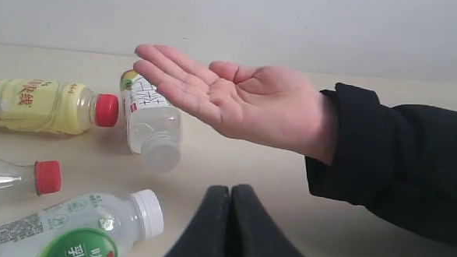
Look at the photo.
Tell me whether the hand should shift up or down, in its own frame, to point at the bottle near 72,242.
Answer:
Down.
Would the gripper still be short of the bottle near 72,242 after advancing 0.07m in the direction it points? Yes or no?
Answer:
Yes.
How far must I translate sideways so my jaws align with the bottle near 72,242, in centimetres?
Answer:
10.9cm to the left.
